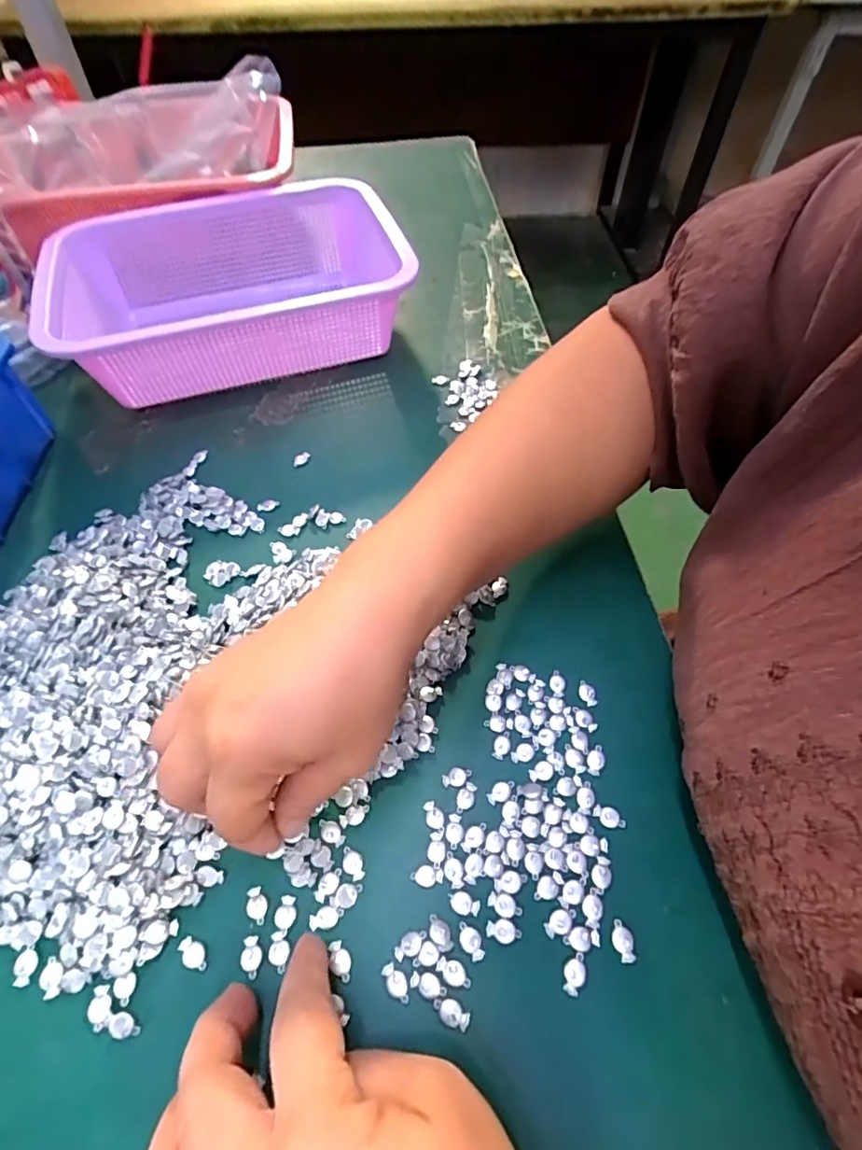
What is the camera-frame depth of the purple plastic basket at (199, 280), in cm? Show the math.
Edge pixels: (29, 336), (414, 251)
Actual size across the line of sight ≈ 32.1 cm
Size in the image = √((414 − 29)² + (336 − 251)²) = 394 px
Focal length ≈ 540 px
Depth = focal length × actual size / size in the image = 540 × 32.1 / 394 = 44.0 cm
